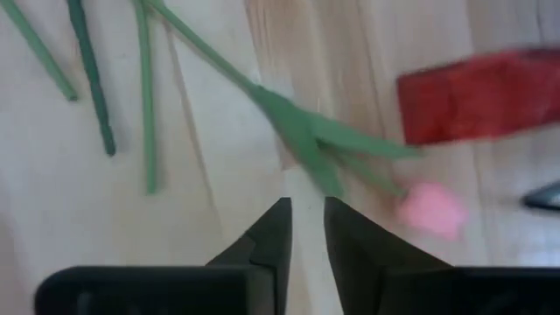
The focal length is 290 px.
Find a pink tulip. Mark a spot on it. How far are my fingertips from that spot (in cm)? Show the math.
Where the fingertips would meet: pixel (308, 207), depth ≈ 10.9 cm
Pink tulip: pixel (430, 210), depth ≈ 18.5 cm
Forward = object depth - fingertip depth = 18.5 - 10.9 = 7.6 cm
Right of the fingertips ≈ 8.8 cm
Down from the fingertips ≈ 1.5 cm
Straight-line distance = √(forward² + right² + down²) = √(7.6² + 8.8² + 1.5²) = 11.7 cm
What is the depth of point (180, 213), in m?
0.156
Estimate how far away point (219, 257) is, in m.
0.063
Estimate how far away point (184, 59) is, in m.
0.156
